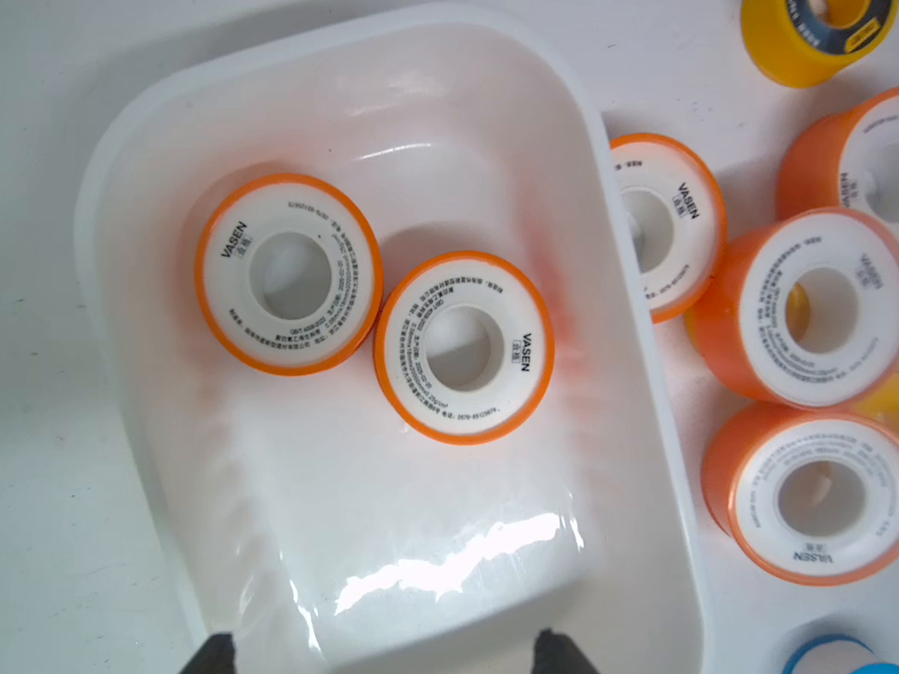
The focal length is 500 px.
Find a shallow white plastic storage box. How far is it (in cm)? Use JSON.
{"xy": [392, 523], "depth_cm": 22.1}
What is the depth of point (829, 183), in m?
0.205
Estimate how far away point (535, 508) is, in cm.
22.5
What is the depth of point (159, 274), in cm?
18.0
